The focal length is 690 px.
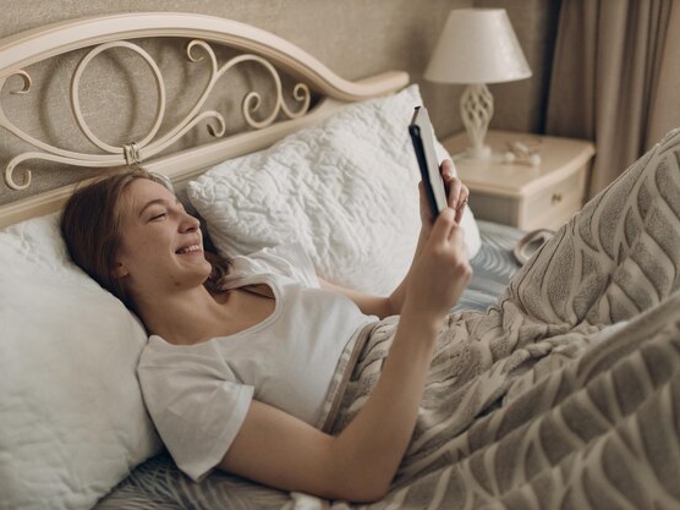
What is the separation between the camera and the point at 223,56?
166cm

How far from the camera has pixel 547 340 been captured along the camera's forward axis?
1054 mm

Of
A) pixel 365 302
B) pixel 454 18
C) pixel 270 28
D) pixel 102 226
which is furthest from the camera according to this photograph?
pixel 454 18

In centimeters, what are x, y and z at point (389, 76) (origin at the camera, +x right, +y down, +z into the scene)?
(15, -55, 214)

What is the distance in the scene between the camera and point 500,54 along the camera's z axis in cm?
218

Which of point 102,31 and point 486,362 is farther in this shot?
point 102,31

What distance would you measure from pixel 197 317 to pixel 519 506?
0.60 m

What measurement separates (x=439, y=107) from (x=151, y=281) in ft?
5.73

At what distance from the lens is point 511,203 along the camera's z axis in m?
2.10

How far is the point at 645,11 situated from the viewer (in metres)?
2.35

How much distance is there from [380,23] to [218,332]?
1.43m

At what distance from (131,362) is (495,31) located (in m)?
1.64

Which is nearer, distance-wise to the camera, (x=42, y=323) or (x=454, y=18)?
(x=42, y=323)

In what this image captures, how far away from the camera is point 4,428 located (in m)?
0.91

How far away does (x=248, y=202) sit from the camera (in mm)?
1398

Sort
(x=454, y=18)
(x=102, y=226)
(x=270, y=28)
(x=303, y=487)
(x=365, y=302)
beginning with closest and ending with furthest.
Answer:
(x=303, y=487)
(x=102, y=226)
(x=365, y=302)
(x=270, y=28)
(x=454, y=18)

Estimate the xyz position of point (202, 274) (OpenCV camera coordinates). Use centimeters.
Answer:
(-23, 3, 114)

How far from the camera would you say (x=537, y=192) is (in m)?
2.16

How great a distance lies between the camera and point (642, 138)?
254 cm

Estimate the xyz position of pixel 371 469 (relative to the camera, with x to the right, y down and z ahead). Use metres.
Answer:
(0.04, 0.29, 0.94)

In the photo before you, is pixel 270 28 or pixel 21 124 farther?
pixel 270 28

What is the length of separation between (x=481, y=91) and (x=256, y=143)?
38.0 inches

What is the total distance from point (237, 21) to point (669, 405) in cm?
132
